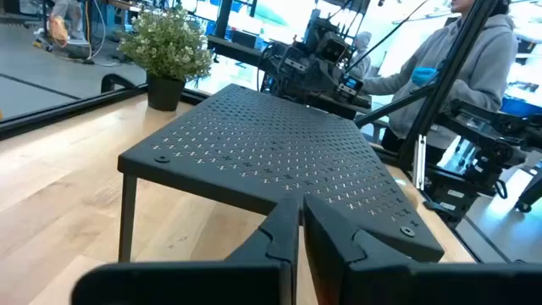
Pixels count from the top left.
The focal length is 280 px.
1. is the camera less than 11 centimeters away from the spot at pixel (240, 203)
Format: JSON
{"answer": false}
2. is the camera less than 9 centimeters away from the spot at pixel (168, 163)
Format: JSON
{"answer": false}
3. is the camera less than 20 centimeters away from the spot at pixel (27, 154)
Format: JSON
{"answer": false}
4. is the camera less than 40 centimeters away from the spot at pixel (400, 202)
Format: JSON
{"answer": true}
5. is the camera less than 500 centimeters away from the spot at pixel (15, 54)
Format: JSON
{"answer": true}
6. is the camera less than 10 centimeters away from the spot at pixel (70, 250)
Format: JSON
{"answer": false}
